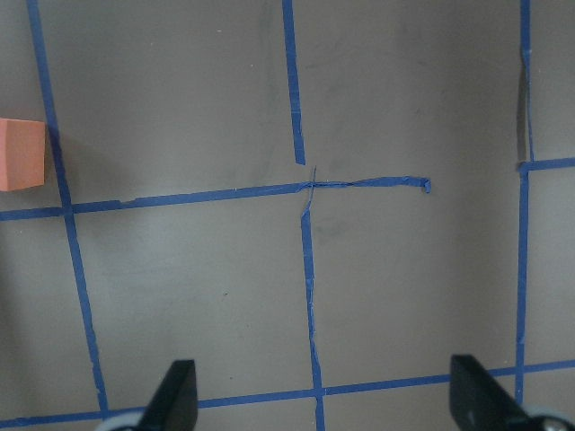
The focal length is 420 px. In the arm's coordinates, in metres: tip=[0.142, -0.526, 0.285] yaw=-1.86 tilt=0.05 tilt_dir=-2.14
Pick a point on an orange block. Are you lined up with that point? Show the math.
Orange block: at (22, 138)
Where the gripper would land: (289, 240)
Error right in the picture ≈ -0.242 m
Error up in the picture ≈ 0.109 m
Picture right, in the arm's axes = (cos(yaw), sin(yaw)) = (cos(-1.86), sin(-1.86)) = (-0.285, -0.958)
Picture up, in the arm's axes = (-sin(yaw), cos(yaw)) = (0.958, -0.285)
Move = error right · picture right + error up · picture up = -0.242 · (-0.285, -0.958) + 0.109 · (0.958, -0.285) = (0.173, 0.201) m
Goal = tip + move = (0.142, -0.526) + (0.173, 0.201) = (0.315, -0.325) m
Length of the move = √(0.173² + 0.201²) = 0.265 m
Lined up (within 0.02 m)? 0.265 ≥ 0.02, so no
